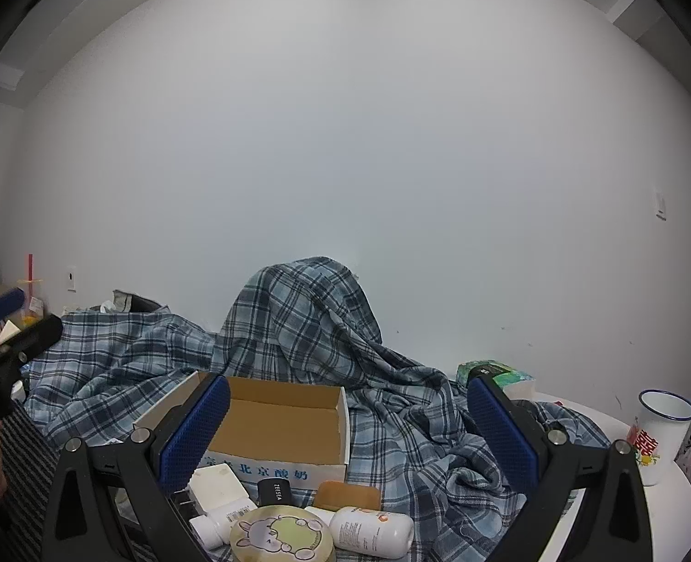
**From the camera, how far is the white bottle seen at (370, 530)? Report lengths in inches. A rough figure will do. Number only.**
5

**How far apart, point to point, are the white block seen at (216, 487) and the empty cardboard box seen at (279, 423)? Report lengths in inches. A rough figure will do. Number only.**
7

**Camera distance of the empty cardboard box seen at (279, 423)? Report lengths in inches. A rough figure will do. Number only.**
14

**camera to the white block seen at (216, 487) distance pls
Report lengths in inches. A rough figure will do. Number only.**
7

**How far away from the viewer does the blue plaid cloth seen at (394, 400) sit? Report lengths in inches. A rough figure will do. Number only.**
15

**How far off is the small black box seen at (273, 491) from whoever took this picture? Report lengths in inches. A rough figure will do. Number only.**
7

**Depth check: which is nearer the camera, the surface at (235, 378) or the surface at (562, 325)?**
surface at (235, 378)

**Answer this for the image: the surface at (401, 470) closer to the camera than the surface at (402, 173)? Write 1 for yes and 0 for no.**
1

